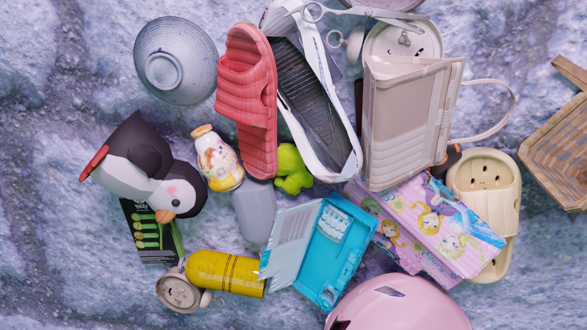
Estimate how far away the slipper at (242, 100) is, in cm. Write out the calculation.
Edge pixels: (248, 22), (248, 173)
Real span parallel to the image plane ≈ 21.9 cm
Span in pixels = 173 - 22 = 151 px
Focal length ≈ 420 px
Distance = focal length × real span / span in pixels = 420 × 21.9 / 151 = 60.9 cm
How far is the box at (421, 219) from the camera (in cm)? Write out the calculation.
Edge pixels: (360, 173), (473, 277)
Real span parallel to the image plane ≈ 23.1 cm
Span in pixels = √((473 - 360)² + (277 - 173)²) = 154 px
Distance = focal length × real span / span in pixels = 420 × 23.1 / 154 = 63.0 cm
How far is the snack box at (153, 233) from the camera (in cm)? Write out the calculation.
Edge pixels: (118, 199), (184, 256)
Real span parallel to the image plane ≈ 16.3 cm
Span in pixels = √((184 - 118)² + (256 - 199)²) = 87 px
Distance = focal length × real span / span in pixels = 420 × 16.3 / 87 = 78.7 cm
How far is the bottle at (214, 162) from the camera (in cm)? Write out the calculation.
Edge pixels: (200, 126), (232, 190)
Real span parallel to the image plane ≈ 11.5 cm
Span in pixels = √((232 - 200)² + (190 - 126)²) = 72 px
Distance = focal length × real span / span in pixels = 420 × 11.5 / 72 = 67.1 cm
